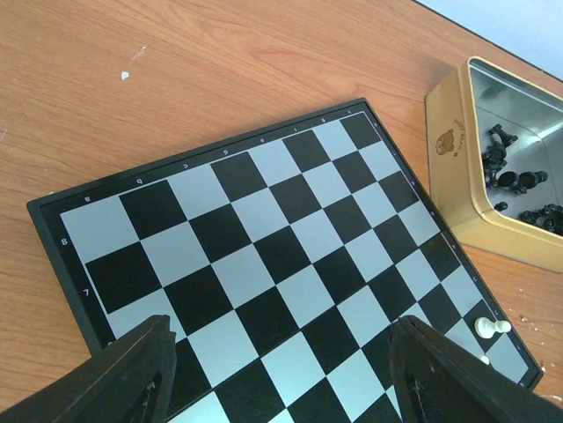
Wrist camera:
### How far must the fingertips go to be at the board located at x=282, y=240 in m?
0.145

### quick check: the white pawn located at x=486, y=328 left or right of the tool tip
right

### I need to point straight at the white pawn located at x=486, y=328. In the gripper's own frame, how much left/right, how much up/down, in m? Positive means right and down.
0.159, 0.122

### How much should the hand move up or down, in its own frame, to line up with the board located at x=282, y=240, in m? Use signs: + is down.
0.046

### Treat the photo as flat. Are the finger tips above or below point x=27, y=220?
below

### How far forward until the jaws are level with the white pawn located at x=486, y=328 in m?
0.134

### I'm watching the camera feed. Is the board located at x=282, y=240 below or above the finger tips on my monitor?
above

